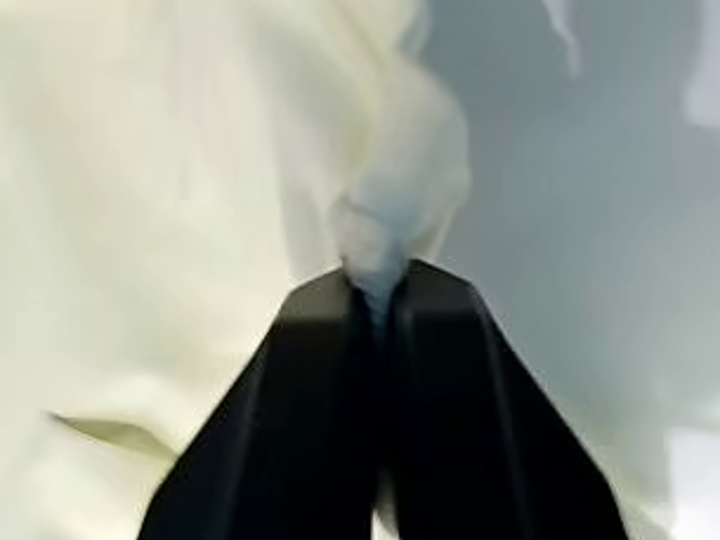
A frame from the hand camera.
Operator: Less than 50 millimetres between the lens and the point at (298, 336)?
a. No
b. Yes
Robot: a.
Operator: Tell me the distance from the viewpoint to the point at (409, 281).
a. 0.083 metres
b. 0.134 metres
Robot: a.
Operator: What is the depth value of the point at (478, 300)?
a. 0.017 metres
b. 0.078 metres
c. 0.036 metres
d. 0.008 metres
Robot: b.
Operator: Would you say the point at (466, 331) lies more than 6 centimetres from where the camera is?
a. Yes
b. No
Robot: a.
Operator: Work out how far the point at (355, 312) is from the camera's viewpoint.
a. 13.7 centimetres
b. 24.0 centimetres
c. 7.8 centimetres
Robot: c.
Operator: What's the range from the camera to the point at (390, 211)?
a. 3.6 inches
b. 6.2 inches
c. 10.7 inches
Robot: a.
